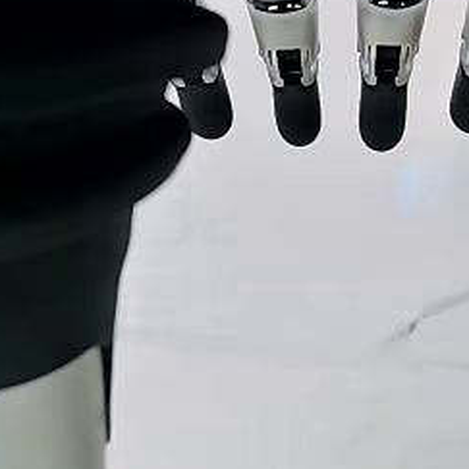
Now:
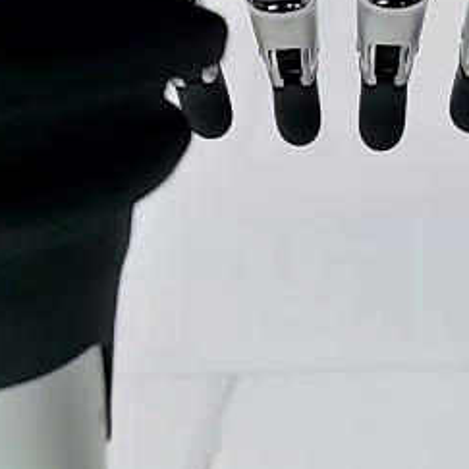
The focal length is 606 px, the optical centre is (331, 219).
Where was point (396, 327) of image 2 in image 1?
[280, 315]
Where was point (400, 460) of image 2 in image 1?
[267, 428]
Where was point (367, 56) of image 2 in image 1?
on the gripper
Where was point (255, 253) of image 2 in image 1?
[153, 226]
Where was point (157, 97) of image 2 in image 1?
on the gripper
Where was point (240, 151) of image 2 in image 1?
hidden
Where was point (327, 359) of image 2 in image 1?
[212, 334]
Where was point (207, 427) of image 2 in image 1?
hidden
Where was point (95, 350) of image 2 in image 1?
on the gripper
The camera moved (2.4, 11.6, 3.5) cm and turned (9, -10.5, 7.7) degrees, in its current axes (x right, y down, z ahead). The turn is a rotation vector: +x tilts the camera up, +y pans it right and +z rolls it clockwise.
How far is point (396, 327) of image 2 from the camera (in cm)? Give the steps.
Same point in image 1: (280, 315)
Lens distortion: small
With the camera's turn undone = (280, 315) rotated by (-9, 10.5, -7.7) degrees = (412, 415)
Disparity in y = 415 - 327 = 88 px
Pixels from centre = 415 - 219 = 196 px
Depth = (focal length * move down - pixels from centre * move ahead) / disparity = (606 * 11.6 - 196 * 3.5) / 88 = (7029.6 - 686) / 88 = 6343.6 / 88 = 72.1 cm
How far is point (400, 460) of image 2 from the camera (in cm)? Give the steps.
Same point in image 1: (267, 428)
Lens distortion: small
With the camera's turn undone = (267, 428) rotated by (-9, 10.5, -7.7) degrees = (415, 542)
Disparity in y = 542 - 460 = 82 px
Pixels from centre = 542 - 219 = 323 px
Depth = (focal length * move down - pixels from centre * move ahead) / disparity = (606 * 11.6 - 323 * 3.5) / 82 = (7029.6 - 1130.5) / 82 = 5899.1 / 82 = 71.9 cm
